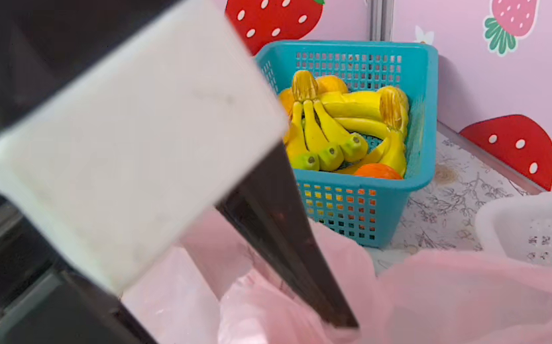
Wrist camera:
Q: Pixel (399,114) is how far from the camera (cm)?
A: The depth is 50 cm.
Q: the camera and pixel (474,47) less than 100 cm apart?
A: yes
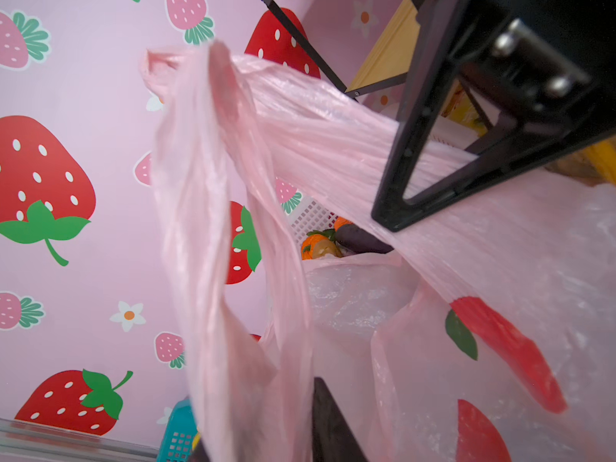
Q: Pixel (389,188) is how far from the camera (cm)?
A: The depth is 12 cm.
Q: the camera and pixel (31,76) less than 60 cm apart?
A: yes
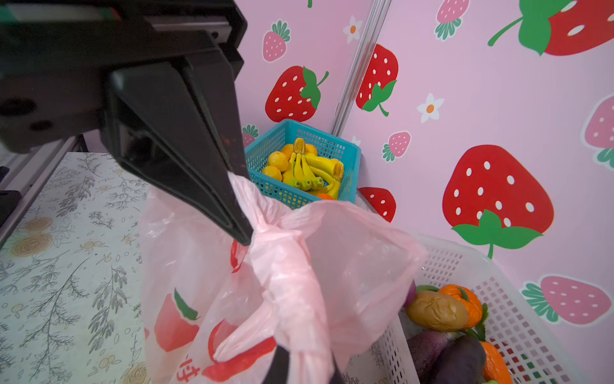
Q: Pixel (225,147) is how far from the camera (cm)?
A: The depth is 9 cm.
Q: the camera and pixel (469,13) less than 22 cm apart?
A: no
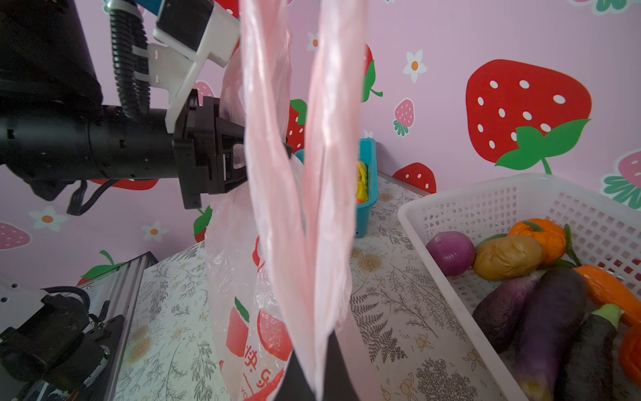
Q: Pixel (525,272) is how far from the camera (cm)?
A: The depth is 31 cm.
Q: the camera and pixel (401,266) less than 17 cm apart?
A: no
